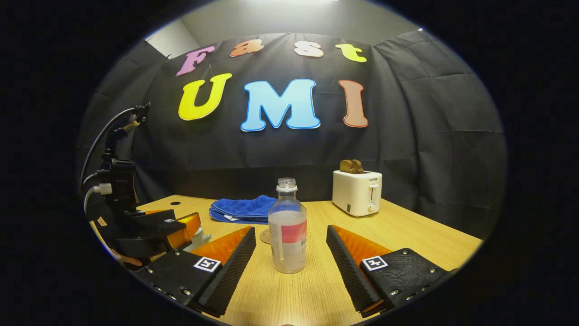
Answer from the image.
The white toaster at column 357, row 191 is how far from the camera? 41.5 centimetres.
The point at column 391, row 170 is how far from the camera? 60.9 centimetres.
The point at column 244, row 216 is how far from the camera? 41.8 centimetres.
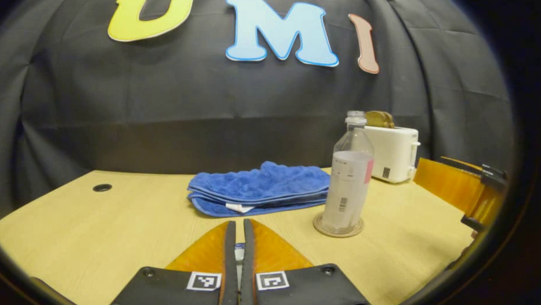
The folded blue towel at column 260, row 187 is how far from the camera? 40.0 centimetres.
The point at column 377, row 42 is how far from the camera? 61.7 centimetres.
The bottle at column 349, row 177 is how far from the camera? 24.0 centimetres.
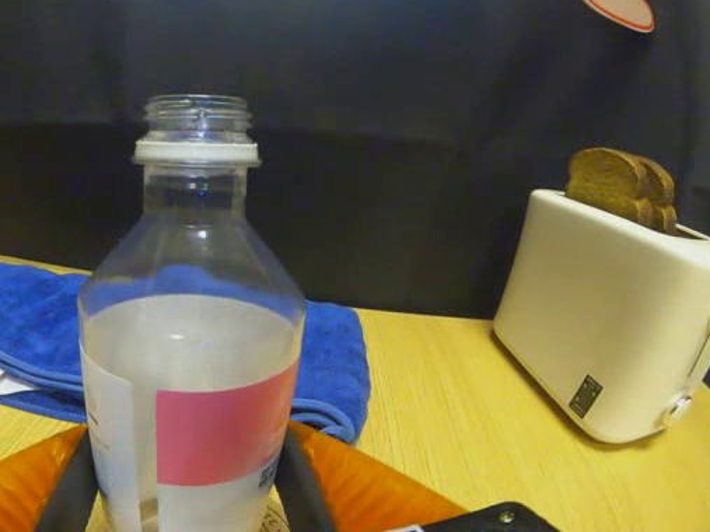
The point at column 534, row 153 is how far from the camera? 39.6 centimetres.
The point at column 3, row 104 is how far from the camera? 31.4 centimetres.
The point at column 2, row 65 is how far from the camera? 29.7 centimetres.
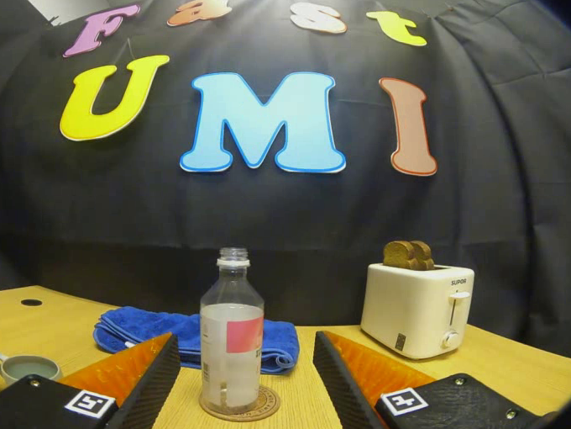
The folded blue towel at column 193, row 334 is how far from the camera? 35.5 centimetres.
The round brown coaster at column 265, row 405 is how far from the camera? 21.7 centimetres.
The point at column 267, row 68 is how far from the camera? 60.0 centimetres.
